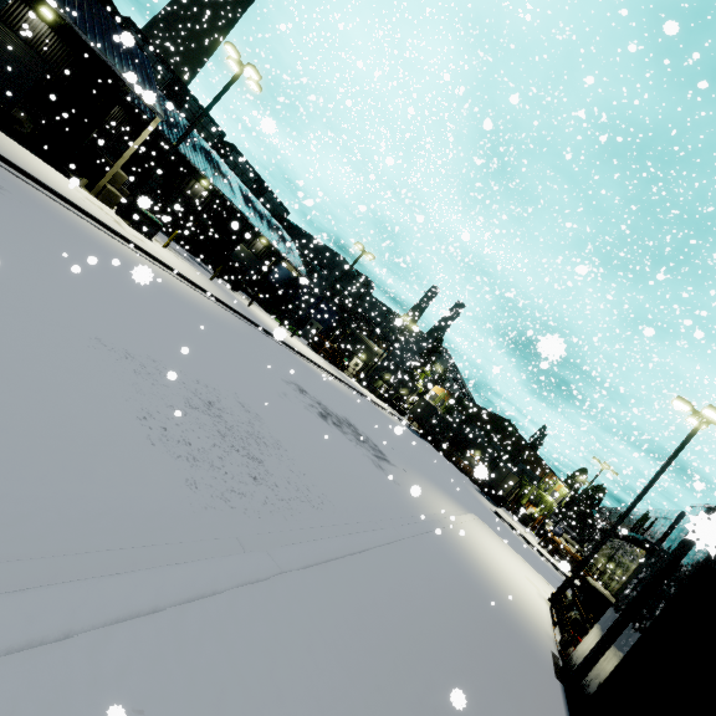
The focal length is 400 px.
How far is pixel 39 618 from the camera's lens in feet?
7.76

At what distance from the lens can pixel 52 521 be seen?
3.34 m

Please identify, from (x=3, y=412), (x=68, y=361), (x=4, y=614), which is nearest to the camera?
(x=4, y=614)

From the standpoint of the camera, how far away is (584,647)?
29.3 feet

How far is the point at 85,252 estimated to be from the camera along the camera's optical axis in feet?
36.0

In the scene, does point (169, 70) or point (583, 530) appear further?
point (583, 530)

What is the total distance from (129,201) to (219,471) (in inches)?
751

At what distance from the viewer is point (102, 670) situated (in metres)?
2.41

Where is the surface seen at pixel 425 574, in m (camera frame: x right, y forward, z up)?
(1.35, 7.97, -4.31)

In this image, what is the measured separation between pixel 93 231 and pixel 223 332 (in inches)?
218

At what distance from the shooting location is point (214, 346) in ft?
41.6

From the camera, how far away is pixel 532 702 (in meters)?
6.50

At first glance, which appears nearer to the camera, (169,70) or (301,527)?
(301,527)

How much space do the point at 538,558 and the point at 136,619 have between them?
112 ft

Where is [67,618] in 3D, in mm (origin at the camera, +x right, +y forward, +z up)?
(-1775, 2480, -1590)

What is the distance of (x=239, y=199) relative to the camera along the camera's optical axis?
118 feet

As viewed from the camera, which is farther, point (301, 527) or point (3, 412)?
point (301, 527)

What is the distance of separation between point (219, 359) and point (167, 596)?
358 inches

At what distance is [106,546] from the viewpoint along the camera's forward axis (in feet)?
11.5

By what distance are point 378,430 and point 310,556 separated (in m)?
20.3

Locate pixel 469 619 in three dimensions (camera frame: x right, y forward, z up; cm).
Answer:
(212, 764, -498)

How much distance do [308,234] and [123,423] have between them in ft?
151

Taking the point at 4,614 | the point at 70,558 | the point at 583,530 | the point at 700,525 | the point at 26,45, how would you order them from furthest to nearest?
the point at 583,530 > the point at 26,45 > the point at 70,558 > the point at 4,614 > the point at 700,525
